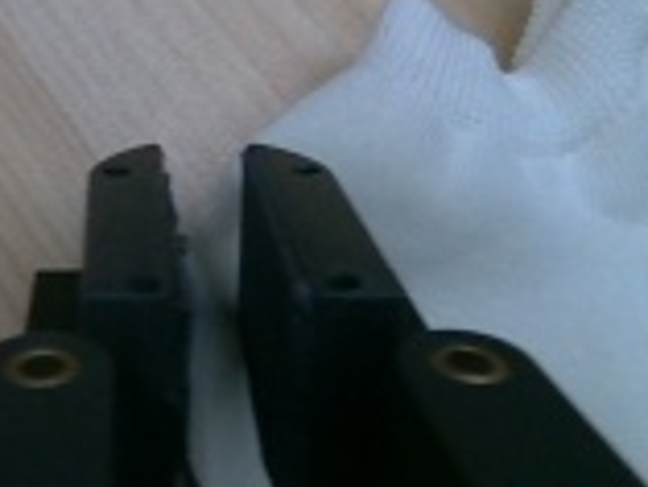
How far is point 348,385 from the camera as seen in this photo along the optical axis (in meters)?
0.08

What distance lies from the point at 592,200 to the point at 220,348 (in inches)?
2.07

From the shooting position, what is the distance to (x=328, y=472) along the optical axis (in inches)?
3.08

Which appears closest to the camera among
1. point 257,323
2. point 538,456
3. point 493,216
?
point 538,456

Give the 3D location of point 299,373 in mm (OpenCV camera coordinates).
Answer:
(-2, 11, 76)

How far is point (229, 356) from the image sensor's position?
9.5 centimetres

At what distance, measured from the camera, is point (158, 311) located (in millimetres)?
72

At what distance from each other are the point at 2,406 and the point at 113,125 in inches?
2.40

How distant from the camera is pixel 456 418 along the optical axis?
0.07 m

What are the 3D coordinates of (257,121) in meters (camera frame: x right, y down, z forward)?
(-0.009, -0.016, 0.118)

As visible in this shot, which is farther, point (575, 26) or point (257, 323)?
point (575, 26)

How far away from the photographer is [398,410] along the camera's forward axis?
0.07 metres

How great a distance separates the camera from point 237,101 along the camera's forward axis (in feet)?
0.40

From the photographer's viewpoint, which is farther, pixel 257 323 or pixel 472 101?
pixel 472 101

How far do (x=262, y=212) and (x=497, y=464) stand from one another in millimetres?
33

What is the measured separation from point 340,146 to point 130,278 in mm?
40

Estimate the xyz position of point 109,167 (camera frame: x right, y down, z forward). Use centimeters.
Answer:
(-2.3, -0.8, 9.5)

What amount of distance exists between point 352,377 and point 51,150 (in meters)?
0.06

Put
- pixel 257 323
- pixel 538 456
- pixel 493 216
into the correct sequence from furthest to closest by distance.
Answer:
pixel 493 216, pixel 257 323, pixel 538 456

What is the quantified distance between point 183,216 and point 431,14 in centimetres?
4.8

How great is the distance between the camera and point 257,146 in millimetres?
96

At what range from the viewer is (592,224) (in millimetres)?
119

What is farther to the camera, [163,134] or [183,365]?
[163,134]
